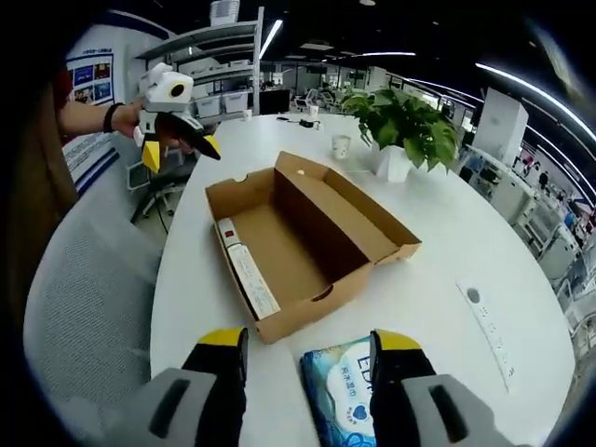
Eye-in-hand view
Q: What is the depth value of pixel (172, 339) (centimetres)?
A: Close to 21 centimetres.
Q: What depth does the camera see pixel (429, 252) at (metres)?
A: The depth is 0.37 metres.
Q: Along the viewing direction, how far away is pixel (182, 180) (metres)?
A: About 1.82 metres.
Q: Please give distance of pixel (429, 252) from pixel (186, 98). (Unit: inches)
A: It comes to 22 inches.
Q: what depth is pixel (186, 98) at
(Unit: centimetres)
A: That's 21 centimetres.
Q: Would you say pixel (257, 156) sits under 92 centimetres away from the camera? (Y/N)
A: Y.
